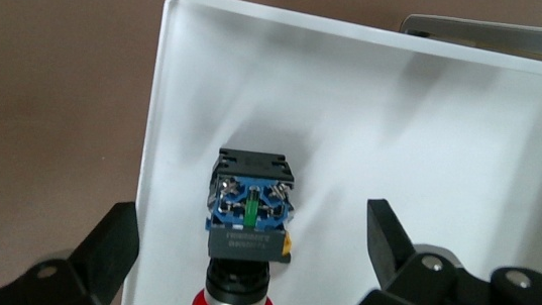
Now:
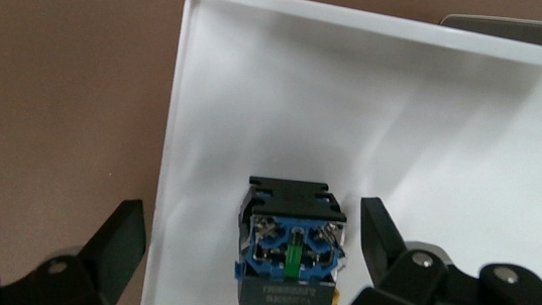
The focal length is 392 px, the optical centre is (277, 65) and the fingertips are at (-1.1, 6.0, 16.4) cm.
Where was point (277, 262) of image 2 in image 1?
[238, 214]
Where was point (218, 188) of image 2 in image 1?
[194, 157]
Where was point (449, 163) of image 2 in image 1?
[397, 137]
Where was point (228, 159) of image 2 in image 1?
[204, 134]
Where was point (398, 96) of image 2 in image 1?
[353, 85]
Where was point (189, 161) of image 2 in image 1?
[169, 136]
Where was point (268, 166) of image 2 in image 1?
[239, 140]
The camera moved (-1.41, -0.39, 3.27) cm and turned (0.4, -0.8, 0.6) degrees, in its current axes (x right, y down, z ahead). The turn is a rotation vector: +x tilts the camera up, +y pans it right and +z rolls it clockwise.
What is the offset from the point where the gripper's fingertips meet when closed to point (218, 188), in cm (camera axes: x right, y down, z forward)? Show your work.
In image 1: (194, 157)
Lens distortion: small
Corrected for the turn = (194, 157) rotated by (-0.4, 0.8, -0.6) degrees = (201, 160)
Shift in y = 160 - 188 = -28 px
Pixels from centre = 160 - 65 = 95 px
Depth = (focal length * move down - pixels from centre * move ahead) / shift = (392 * (-0.39) - 95 * 3.27) / (-28) = (-152.88 - 310.65) / (-28) = -463.53 / (-28) = 16.6 cm
Right of the camera = (x - centre x) * depth / focal length = (218 - 277) * 16.6 / 392 = -2.5 cm
Down from the camera = (y - centre y) * depth / focal length = (188 - 65) * 16.6 / 392 = 5.2 cm
Offset = (right, down, depth) - fingertips = (-2.5, 5.2, 16.6) - (-1.1, 6.0, 16.4) = (-1.4, -0.8, 0.2) cm
Between the fingers? yes
